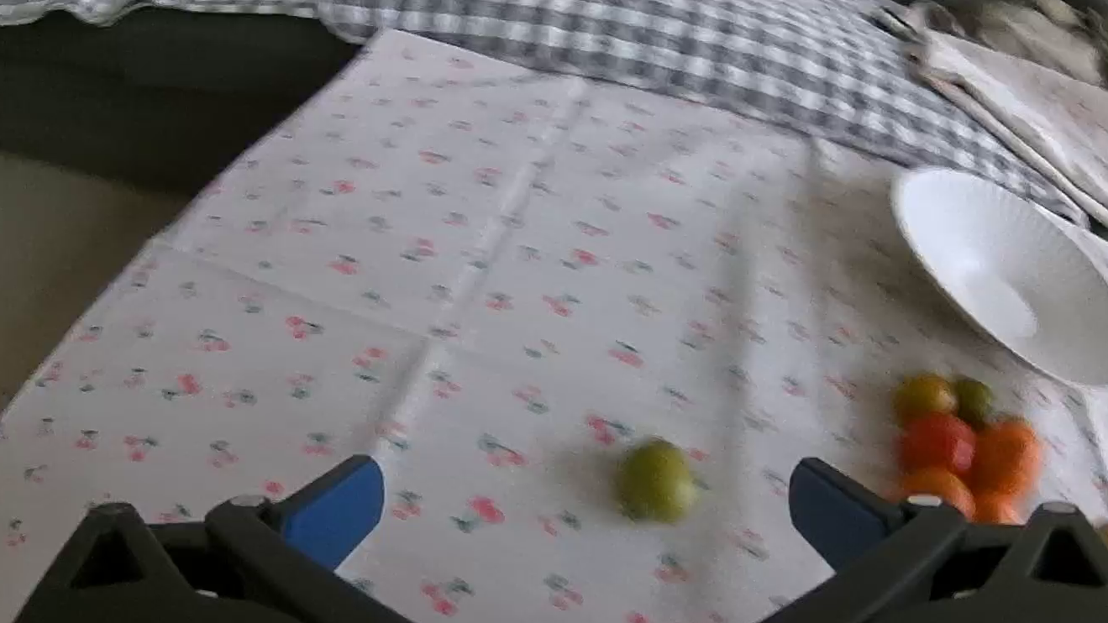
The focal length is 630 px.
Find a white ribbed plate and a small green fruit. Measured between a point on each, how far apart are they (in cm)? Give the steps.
White ribbed plate: at (1012, 271), depth ≈ 39.1 cm
Small green fruit: at (658, 487), depth ≈ 23.2 cm
Difference across the image ≈ 30.9 cm
Depth difference = 39.1 − 23.2 = 15.9 cm
Distance = √(difference across the image² + depth difference²) = √(30.9² + 15.9²) = 34.8 cm
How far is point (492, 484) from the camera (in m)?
0.24
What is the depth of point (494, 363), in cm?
28.4
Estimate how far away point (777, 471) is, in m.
0.26
